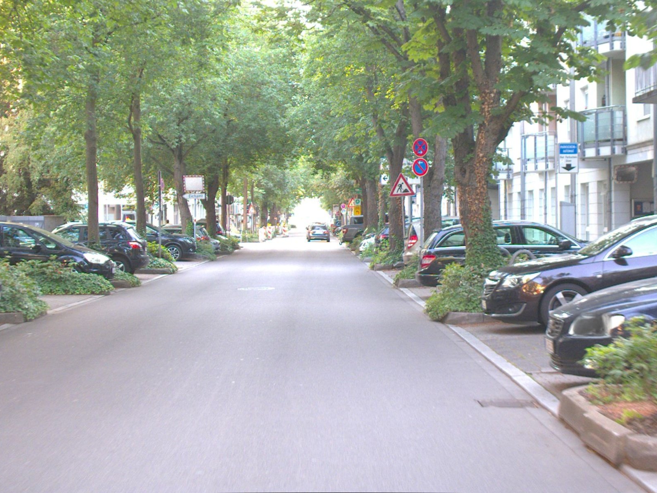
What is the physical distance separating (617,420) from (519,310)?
8.53 metres

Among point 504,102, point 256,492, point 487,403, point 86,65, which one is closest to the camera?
point 256,492

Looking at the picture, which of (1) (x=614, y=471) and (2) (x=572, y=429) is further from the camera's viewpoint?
(2) (x=572, y=429)

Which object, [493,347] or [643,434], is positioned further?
[493,347]

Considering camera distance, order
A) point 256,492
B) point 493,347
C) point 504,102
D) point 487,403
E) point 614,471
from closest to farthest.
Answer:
1. point 256,492
2. point 614,471
3. point 487,403
4. point 493,347
5. point 504,102

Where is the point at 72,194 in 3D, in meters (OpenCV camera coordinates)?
(-13.36, -2.67, 73.49)

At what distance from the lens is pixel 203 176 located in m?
61.5

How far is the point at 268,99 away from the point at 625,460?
53.6m

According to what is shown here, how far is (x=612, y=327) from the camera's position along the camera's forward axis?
463 inches

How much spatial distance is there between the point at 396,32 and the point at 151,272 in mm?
8794

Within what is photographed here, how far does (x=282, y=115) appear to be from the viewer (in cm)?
6727

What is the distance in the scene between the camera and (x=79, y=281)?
31.0 metres

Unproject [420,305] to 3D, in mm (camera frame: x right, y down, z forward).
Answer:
(1653, 1057, 25217)

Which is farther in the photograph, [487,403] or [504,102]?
[504,102]

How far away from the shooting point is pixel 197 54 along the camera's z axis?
39292 mm

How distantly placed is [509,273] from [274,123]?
1696 inches

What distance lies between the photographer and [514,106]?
21285mm

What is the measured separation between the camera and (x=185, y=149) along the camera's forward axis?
2414 inches

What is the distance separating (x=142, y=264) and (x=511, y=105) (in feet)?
68.2

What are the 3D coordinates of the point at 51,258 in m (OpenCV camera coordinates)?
(-6.24, 0.27, 31.65)

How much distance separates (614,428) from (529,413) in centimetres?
223

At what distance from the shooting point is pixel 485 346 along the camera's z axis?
17106 mm

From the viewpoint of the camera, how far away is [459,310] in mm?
20697
